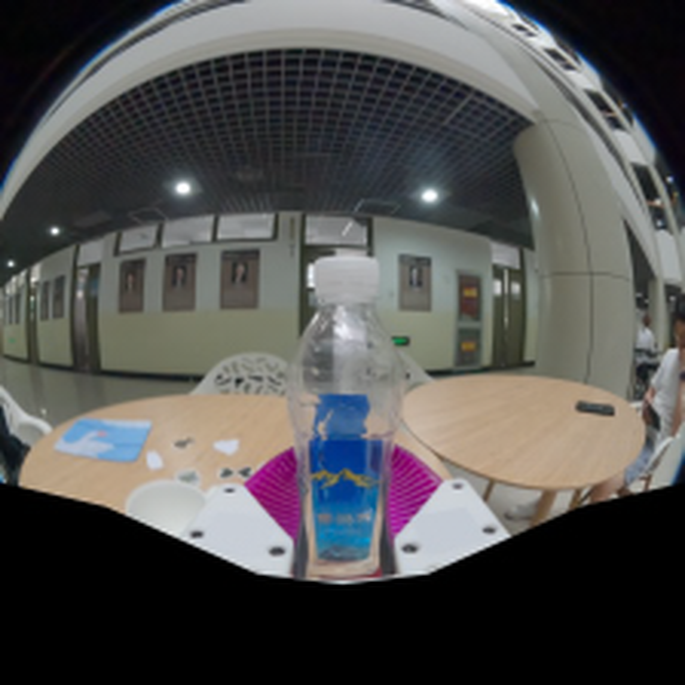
### Need depth of pixel 426,368 from the camera. Answer in m. Digits only.
4.40

### Need depth of pixel 212,448 from the camera. Answer in m. Digits only.
0.45

### Need depth of pixel 512,175 from the camera. Answer in m. Digits only.
2.01

### Need depth of pixel 221,365 from the camera. Answer in m. Digits only.
1.38

### Need depth of pixel 197,301 from the camera. Answer in m. Digits only.
3.61

